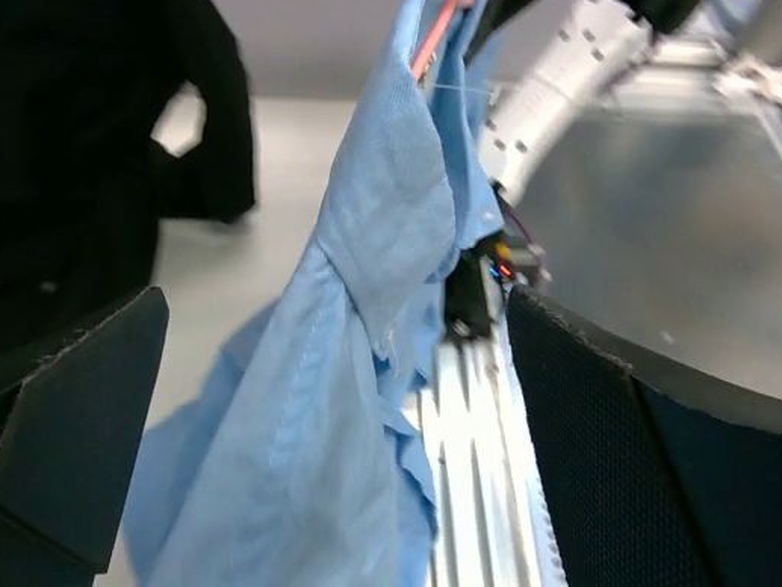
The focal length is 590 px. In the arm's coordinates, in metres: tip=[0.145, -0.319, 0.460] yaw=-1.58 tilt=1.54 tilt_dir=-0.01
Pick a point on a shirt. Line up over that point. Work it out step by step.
Shirt: at (26, 23)
Going straight down, the gripper lands at: (329, 312)
Offset right in the image ≈ -0.217 m
Offset up in the image ≈ 0.289 m
Image right, in the arm's axes = (cos(yaw), sin(yaw)) = (cos(-1.58), sin(-1.58)) = (-0.009, -1.000)
Image up, in the arm's axes = (-sin(yaw), cos(yaw)) = (1.000, -0.009)
Move = offset right × image right + offset up × image up = -0.217 × (-0.009, -1.000) + 0.289 × (1.000, -0.009) = (0.291, 0.214) m
Target = tip + move = (0.145, -0.319) + (0.291, 0.214) = (0.436, -0.105) m
Length of the move = √(0.291² + 0.214²) = 0.361 m
Lined up before moving (within 0.02 m)? 0.361 ≥ 0.02, so no
